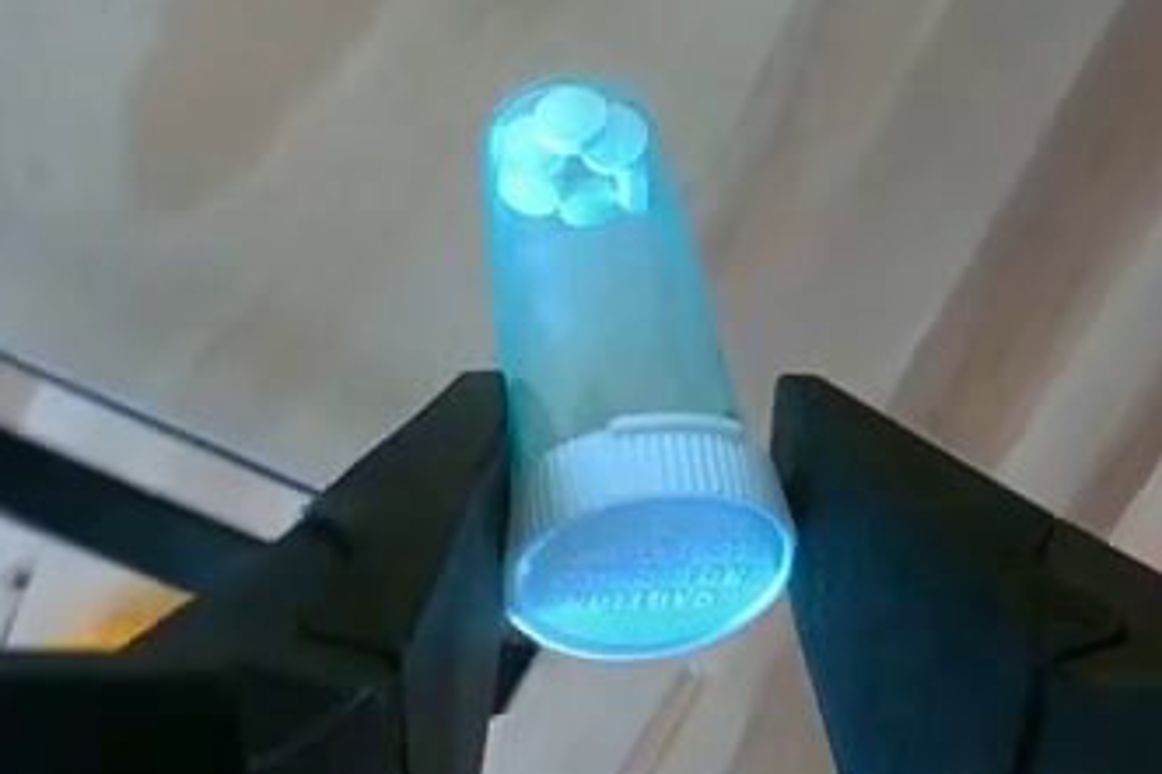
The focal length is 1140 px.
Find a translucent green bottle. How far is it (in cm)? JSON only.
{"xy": [603, 348], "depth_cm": 10.0}
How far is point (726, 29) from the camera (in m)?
0.160
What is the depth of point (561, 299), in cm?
10.6
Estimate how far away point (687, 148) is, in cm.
16.3
